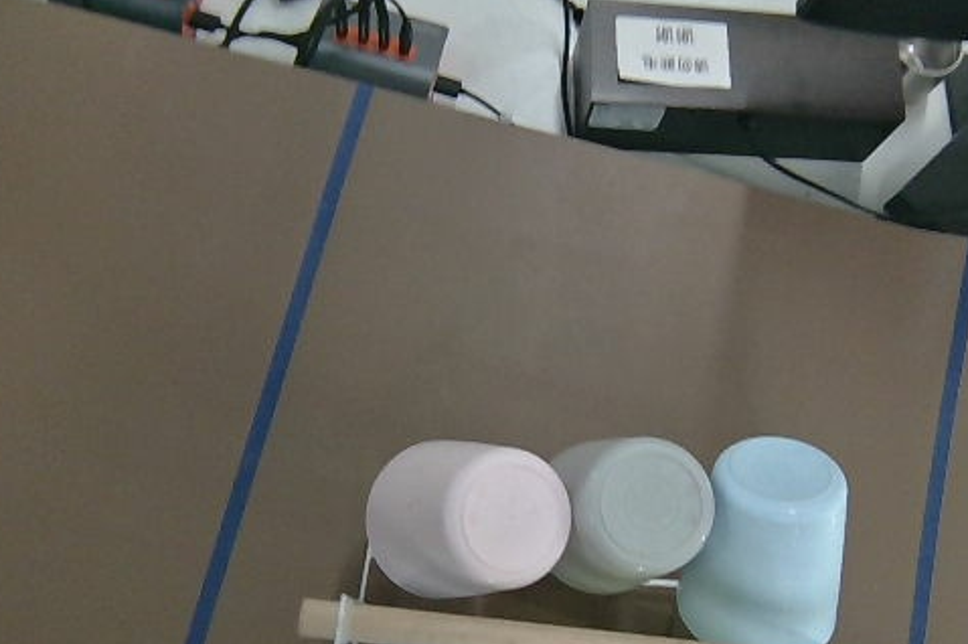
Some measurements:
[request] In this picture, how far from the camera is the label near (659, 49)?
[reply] 64.1 centimetres or so.
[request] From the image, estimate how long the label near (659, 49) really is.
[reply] Around 7.8 centimetres, longest side.
